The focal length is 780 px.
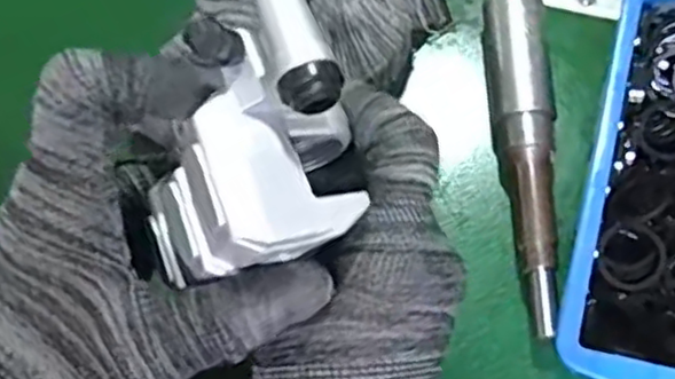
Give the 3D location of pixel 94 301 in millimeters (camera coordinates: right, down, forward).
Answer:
(-68, 33, 240)

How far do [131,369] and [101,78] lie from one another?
84 millimetres

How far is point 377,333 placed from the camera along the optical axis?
0.244 m

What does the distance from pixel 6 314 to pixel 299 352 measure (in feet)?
0.271

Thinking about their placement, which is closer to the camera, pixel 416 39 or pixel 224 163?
pixel 224 163

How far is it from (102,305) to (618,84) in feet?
0.745

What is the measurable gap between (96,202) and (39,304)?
0.032 metres

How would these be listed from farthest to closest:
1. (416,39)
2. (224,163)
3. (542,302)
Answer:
(416,39) → (542,302) → (224,163)

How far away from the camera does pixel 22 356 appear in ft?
0.776

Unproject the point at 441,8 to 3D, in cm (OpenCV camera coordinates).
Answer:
(5.5, -9.4, 40.9)

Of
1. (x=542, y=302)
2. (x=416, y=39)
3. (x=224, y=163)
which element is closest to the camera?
(x=224, y=163)

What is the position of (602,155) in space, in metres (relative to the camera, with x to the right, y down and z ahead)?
(0.116, -0.015, 0.330)

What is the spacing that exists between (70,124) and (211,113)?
0.125ft

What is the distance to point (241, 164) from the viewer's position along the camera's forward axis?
0.232m

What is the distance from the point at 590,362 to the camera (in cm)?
29.6

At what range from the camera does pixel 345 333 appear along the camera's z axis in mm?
244

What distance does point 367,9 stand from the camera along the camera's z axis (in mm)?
388

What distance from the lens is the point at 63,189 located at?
0.238m

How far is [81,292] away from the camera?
239mm

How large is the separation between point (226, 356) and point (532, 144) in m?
0.187

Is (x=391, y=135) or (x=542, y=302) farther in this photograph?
(x=542, y=302)

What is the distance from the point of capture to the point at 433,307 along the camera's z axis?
25.3cm
